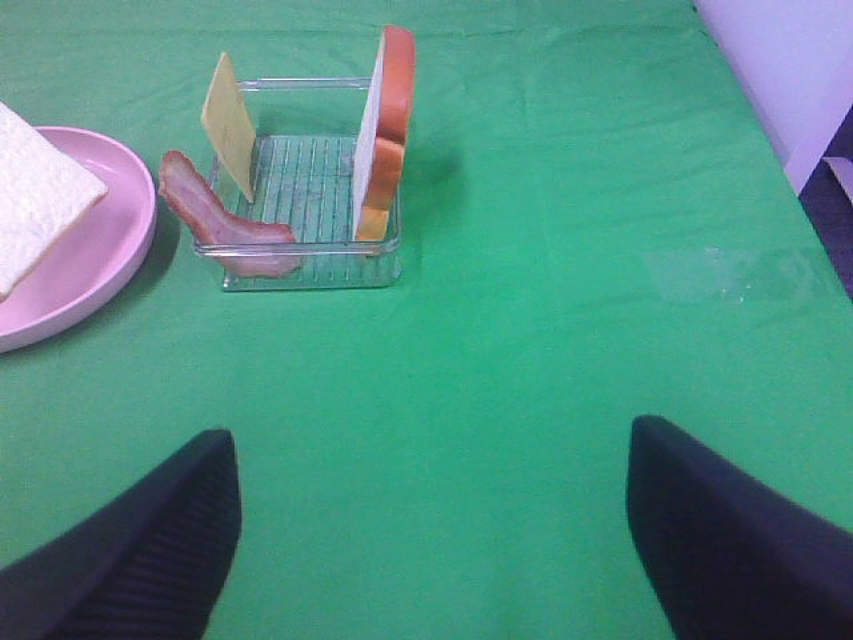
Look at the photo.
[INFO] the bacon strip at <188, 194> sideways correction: Left 5.6 inches
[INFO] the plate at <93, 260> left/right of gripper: Left
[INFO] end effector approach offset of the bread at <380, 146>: 12.5 inches
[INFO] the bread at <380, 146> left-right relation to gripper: Left
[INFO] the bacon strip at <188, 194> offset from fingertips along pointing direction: 12.5 inches
